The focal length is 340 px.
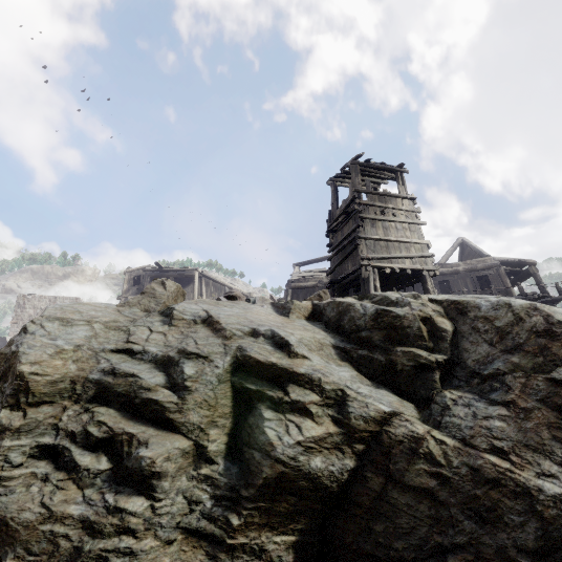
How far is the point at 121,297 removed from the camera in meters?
30.9

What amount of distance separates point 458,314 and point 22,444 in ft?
21.2

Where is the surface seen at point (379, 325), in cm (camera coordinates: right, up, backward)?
(170, -76, -588)

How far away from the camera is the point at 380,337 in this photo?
584cm

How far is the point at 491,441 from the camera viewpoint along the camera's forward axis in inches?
167

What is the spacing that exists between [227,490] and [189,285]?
30.5m

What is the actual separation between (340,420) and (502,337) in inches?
110

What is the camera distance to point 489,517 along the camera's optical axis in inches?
159

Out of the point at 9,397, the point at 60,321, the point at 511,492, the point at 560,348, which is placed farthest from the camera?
the point at 60,321

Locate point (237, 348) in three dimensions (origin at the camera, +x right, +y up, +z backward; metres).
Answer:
(-0.66, -1.02, -5.18)

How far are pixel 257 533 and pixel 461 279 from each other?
22.4 meters

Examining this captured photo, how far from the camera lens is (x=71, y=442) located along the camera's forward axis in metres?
4.34

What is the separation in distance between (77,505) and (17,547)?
61cm

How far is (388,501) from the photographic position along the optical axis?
454 centimetres

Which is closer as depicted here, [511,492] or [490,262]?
[511,492]

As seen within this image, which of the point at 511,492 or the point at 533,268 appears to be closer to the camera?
the point at 511,492

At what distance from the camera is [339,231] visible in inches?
675

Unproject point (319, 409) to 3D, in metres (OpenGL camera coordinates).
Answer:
(0.52, -1.74, -4.71)

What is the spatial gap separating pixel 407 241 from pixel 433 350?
10.7m

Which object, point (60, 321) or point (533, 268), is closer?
point (60, 321)

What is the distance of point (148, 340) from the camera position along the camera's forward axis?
5329 mm

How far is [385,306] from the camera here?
614 cm

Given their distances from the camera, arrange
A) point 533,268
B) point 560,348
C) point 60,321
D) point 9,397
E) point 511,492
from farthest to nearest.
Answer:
point 533,268
point 60,321
point 560,348
point 9,397
point 511,492
